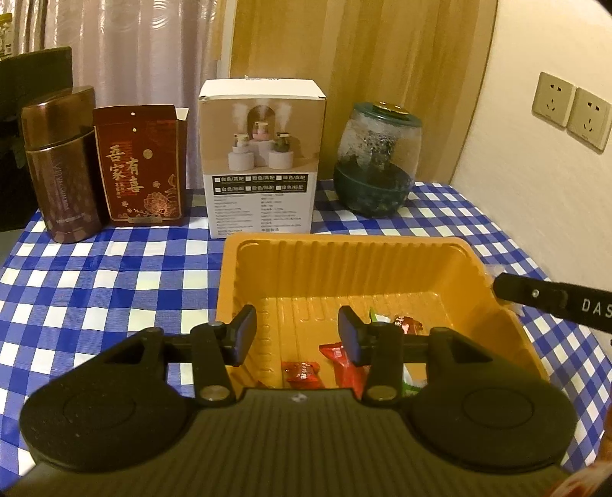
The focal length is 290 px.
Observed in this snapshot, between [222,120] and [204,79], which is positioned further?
[204,79]

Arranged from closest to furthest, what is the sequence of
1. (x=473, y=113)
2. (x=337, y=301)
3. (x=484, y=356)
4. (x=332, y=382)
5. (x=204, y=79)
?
(x=484, y=356), (x=332, y=382), (x=337, y=301), (x=473, y=113), (x=204, y=79)

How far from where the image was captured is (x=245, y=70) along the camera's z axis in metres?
0.35

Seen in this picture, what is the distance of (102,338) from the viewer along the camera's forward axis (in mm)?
216

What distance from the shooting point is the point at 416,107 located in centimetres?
46.3

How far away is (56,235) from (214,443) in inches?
15.92

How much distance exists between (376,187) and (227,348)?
349 mm

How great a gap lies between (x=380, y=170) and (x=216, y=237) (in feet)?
0.79

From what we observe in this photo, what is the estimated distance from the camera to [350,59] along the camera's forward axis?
38.0 cm

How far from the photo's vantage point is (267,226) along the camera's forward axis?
14.41 inches

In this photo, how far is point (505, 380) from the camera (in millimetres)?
53

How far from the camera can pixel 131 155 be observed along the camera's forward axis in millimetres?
290

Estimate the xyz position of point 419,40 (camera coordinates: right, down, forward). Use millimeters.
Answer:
(214, -353, 375)

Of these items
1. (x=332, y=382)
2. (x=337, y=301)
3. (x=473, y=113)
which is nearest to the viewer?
(x=332, y=382)

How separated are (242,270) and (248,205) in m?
0.11

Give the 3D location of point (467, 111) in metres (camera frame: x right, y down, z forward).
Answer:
(0.368, -0.282, 0.493)

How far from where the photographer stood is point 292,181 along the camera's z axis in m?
0.33

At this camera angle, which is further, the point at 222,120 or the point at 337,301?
the point at 337,301

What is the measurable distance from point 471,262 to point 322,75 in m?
0.34

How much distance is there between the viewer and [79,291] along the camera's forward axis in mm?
250

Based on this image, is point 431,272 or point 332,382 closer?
point 332,382

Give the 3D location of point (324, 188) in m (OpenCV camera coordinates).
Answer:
(0.046, -0.092, 0.489)

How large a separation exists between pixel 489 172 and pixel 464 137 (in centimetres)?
10.2
